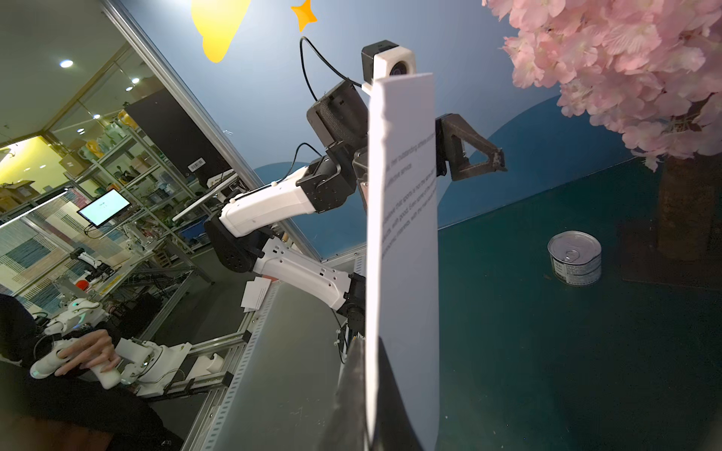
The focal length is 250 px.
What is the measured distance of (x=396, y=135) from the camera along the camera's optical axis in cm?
7.5

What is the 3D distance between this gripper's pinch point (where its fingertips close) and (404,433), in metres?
0.038

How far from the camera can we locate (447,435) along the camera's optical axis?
1.370 ft

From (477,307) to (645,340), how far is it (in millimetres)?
245

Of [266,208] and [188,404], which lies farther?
[188,404]

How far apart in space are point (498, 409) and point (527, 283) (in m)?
0.239

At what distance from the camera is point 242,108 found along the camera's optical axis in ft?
2.277

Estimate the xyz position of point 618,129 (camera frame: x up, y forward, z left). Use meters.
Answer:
(0.108, 0.362, -0.367)

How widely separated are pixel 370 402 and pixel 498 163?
0.254 m

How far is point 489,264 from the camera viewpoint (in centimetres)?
61.6

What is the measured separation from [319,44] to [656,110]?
599mm

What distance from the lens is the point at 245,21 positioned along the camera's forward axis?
58.6 centimetres

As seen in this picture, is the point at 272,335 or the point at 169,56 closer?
the point at 169,56

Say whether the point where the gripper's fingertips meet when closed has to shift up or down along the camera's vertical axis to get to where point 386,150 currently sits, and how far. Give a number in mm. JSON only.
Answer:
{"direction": "up", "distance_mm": 66}

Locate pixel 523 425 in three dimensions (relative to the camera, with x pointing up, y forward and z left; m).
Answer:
(-0.304, 0.383, -0.244)

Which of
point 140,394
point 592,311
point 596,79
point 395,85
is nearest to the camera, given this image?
point 395,85

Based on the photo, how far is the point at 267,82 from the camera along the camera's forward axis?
65.4 centimetres

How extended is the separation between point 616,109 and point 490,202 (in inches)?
16.99

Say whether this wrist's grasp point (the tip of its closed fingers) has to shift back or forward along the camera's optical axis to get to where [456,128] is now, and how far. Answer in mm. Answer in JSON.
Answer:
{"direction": "forward", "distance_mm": 163}

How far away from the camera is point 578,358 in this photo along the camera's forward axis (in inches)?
16.04

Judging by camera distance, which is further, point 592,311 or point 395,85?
point 592,311

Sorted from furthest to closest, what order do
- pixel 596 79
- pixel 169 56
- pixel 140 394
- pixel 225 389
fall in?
pixel 140 394 → pixel 225 389 → pixel 169 56 → pixel 596 79

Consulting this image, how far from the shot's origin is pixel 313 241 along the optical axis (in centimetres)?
95.7

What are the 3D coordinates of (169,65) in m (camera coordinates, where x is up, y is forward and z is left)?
(0.340, 0.639, 0.488)

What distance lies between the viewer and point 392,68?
0.773ft

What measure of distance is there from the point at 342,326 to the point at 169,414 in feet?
2.097

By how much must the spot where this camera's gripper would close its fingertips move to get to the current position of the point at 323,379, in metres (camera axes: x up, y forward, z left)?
(-0.329, 0.514, 0.091)
